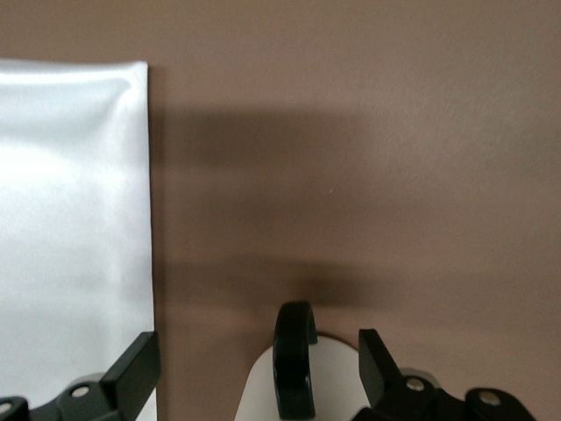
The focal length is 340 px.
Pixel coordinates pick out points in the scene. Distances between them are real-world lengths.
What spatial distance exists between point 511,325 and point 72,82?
31.3cm

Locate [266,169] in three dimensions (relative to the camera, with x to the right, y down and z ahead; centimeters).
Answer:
(-1.0, -2.6, 20.8)

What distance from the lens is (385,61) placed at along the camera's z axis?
0.620 feet

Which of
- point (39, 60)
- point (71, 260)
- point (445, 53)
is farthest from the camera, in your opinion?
point (71, 260)

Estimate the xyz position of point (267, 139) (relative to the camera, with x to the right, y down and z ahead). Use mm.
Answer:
(-9, -43, 204)

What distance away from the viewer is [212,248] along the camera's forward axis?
0.728ft

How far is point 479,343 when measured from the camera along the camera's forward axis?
215 millimetres

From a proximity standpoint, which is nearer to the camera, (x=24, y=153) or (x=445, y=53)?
(x=445, y=53)

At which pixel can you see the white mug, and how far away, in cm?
[293, 377], 14.8 cm

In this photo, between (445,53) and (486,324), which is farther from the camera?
(486,324)

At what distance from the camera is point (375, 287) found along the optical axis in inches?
8.47

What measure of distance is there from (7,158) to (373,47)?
0.243 meters

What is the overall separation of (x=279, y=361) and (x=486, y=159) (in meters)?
0.159

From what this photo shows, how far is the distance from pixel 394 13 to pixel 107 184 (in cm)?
20.1

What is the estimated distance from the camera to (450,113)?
191mm

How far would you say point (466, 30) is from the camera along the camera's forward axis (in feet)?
0.595

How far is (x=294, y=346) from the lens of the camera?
15.4 centimetres

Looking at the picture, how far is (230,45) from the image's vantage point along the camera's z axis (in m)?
0.196
